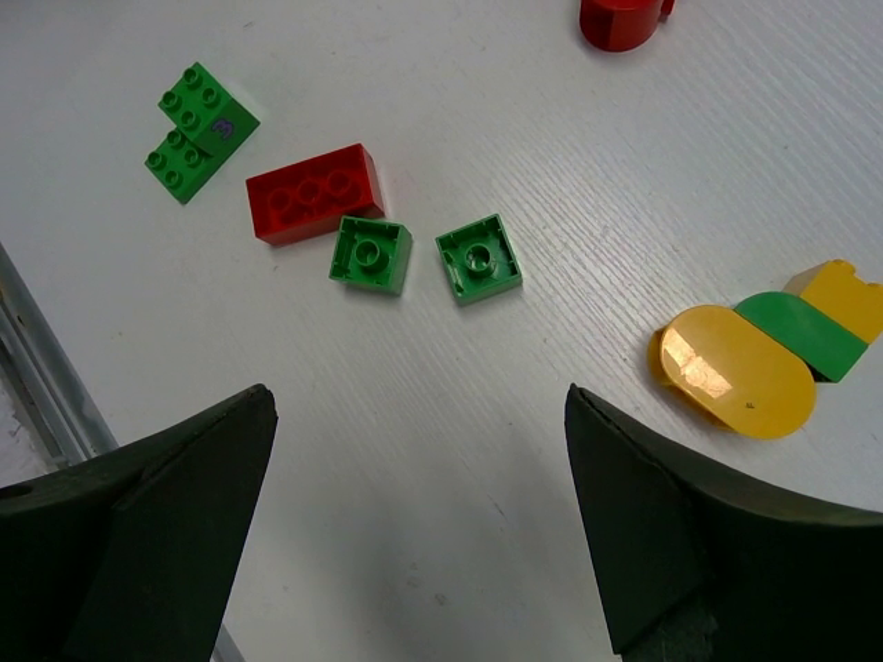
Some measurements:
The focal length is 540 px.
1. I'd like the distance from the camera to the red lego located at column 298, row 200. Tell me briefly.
Roughly 10.6 inches.
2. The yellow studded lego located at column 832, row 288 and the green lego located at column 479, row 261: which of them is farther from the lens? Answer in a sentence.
The green lego is deeper.
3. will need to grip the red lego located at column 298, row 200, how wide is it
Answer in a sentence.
I'd put it at 1.4 inches.
